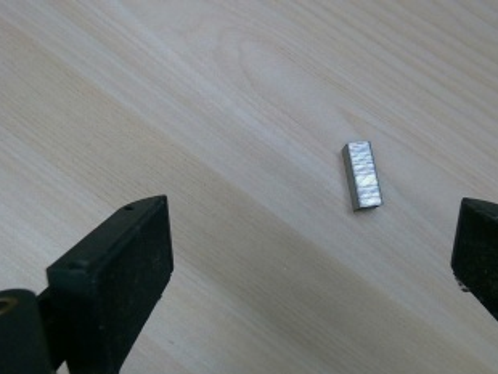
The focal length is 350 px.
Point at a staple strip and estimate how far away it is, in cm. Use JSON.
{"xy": [362, 174], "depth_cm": 17.6}
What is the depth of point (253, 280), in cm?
16.8
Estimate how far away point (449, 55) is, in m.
0.209
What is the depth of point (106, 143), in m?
0.177
